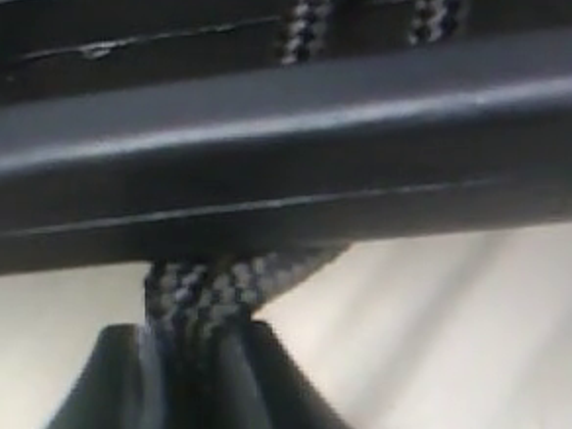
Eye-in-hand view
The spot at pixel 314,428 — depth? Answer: The camera is 8.9 centimeters from the spot at pixel 314,428.
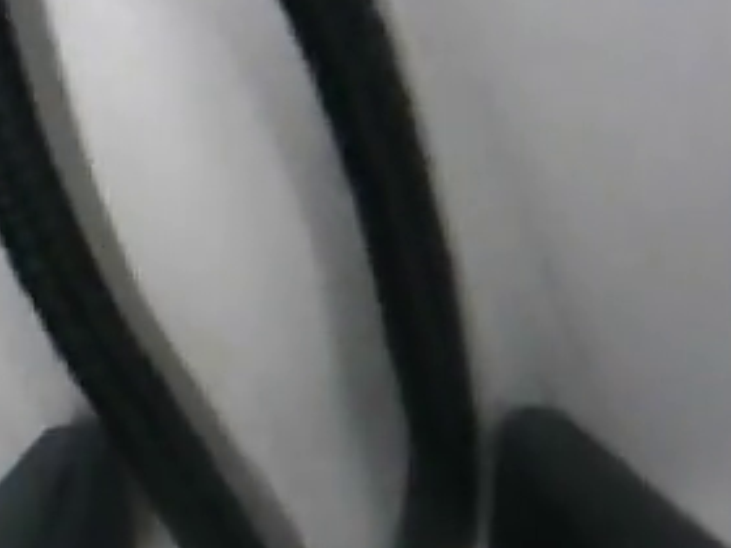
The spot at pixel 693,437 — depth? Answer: The camera is 12.2 centimeters from the spot at pixel 693,437.
